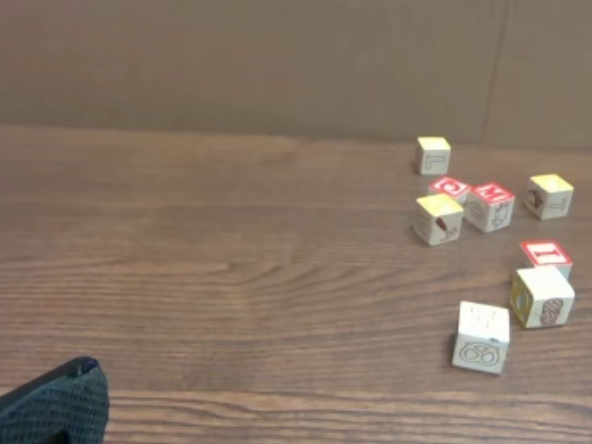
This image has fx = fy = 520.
1. If you were aiming the camera, would you swing it left or right to put the red-bordered white cube at (490, 198) dead centre?
right
2. Suppose the red-bordered white cube at (490, 198) gets nudged to the left in the picture; would it end up more centred?
yes
